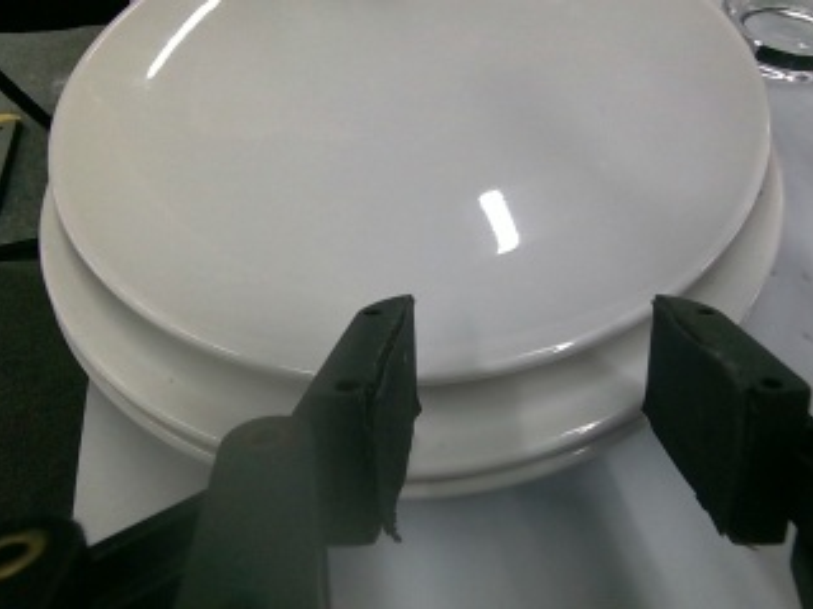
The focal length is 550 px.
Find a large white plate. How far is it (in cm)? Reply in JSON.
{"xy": [491, 158], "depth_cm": 16.4}
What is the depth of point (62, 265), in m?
0.12
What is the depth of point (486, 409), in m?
0.10
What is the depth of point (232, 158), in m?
0.16
